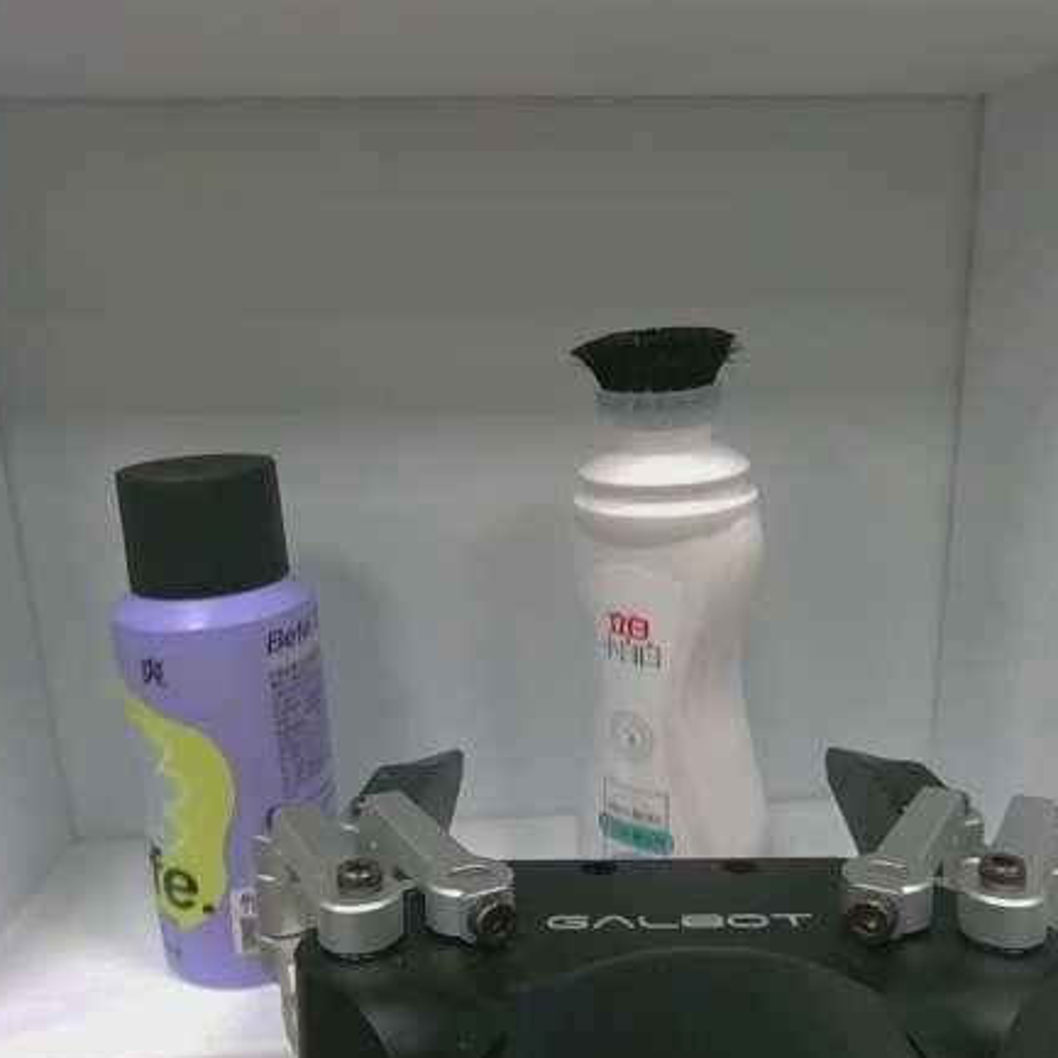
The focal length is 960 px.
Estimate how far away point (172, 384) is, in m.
0.257
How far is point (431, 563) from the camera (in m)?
0.278
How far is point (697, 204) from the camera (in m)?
0.257
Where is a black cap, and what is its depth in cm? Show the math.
Location: (199, 516)
Opposite edges: (125, 536), (280, 515)
Span in the image = sqrt((280 - 125)^2 + (536 - 515)^2) = 156 px
Physical span ≈ 3.2 cm
Depth = focal length * physical span / span in the image = 960 * 3.2 / 156 = 19.7 cm
